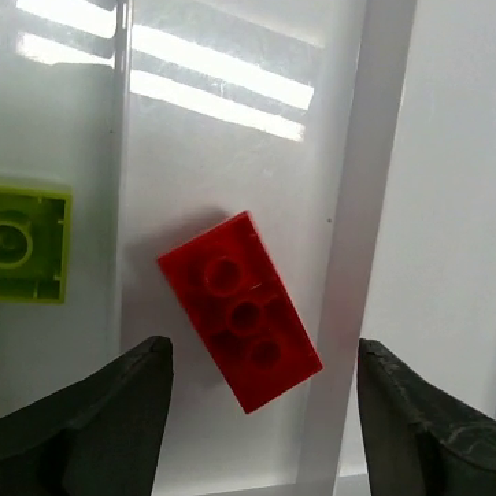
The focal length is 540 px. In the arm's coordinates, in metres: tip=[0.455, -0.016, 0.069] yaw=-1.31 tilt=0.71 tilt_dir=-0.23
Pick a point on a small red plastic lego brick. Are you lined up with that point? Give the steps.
Small red plastic lego brick: pixel (226, 282)
Where the gripper would land, going straight down: (236, 324)
Error right in the picture: about -0.001 m
Error up in the picture: about 0.014 m
Picture right, in the arm's axes = (cos(yaw), sin(yaw)) = (cos(-1.31), sin(-1.31)) = (0.258, -0.966)
Picture up, in the arm's axes = (-sin(yaw), cos(yaw)) = (0.966, 0.258)
Move = error right * picture right + error up * picture up = -0.001 * (0.258, -0.966) + 0.014 * (0.966, 0.258) = (0.013, 0.005) m
Target = tip + move = (0.455, -0.016) + (0.013, 0.005) = (0.468, -0.011) m
Length of the move = sqrt(0.013^2 + 0.005^2) = 0.014 m
Lined up (within 0.02 m)? 0.014 < 0.02, so yes
